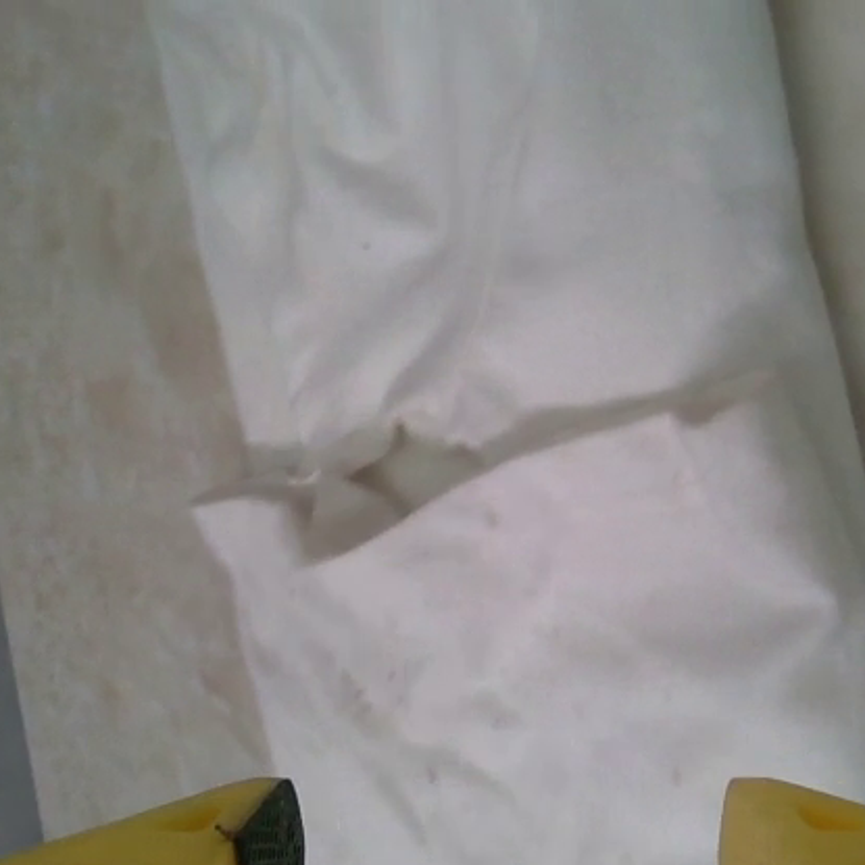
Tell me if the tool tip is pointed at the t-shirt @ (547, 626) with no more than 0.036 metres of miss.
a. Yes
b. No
b
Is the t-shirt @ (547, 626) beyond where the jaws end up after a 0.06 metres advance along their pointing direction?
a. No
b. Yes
b
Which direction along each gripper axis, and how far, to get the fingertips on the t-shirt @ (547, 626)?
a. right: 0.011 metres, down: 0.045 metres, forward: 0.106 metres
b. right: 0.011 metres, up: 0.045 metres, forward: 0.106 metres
a
